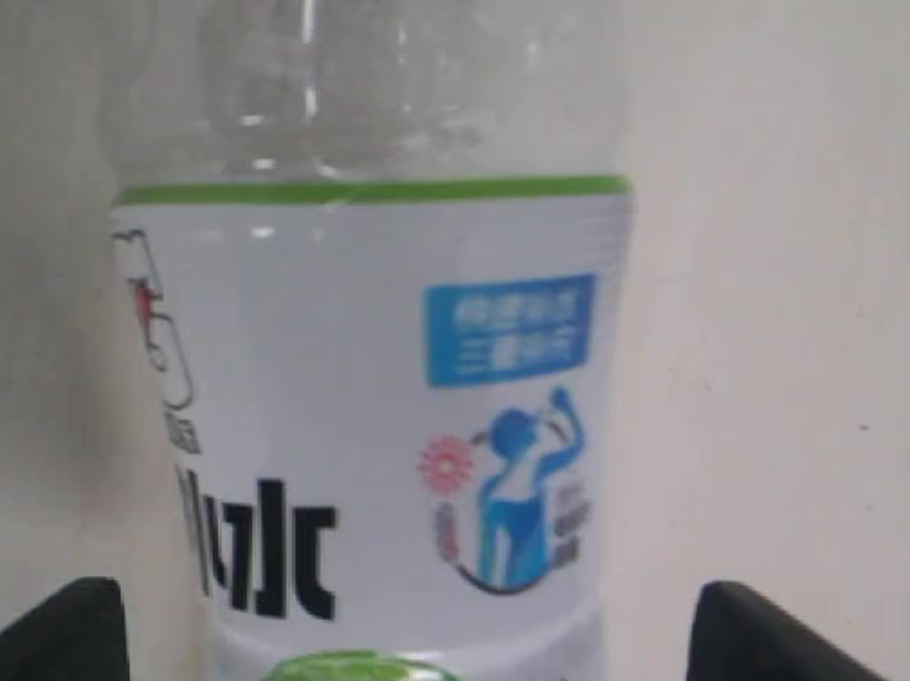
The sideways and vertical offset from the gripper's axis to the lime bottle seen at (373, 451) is 0.5 cm left and 3.2 cm up.
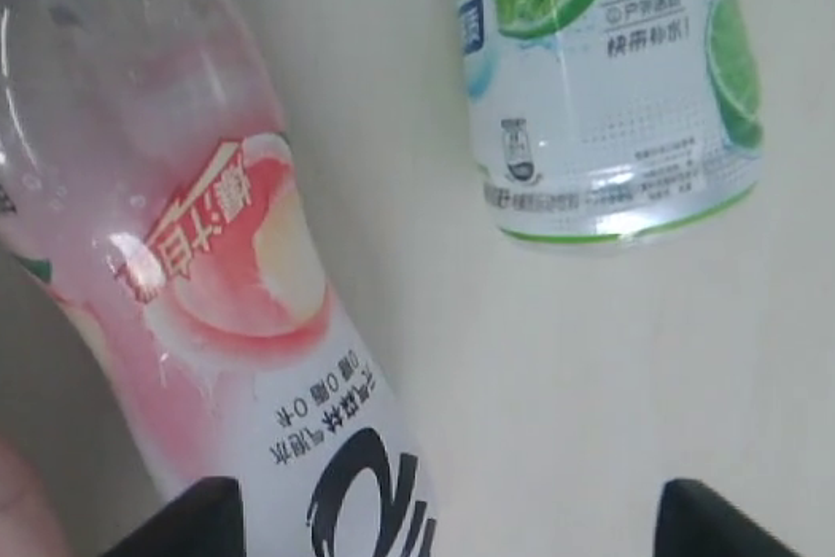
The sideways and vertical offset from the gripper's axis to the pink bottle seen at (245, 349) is 4.4 cm left and 0.9 cm up.
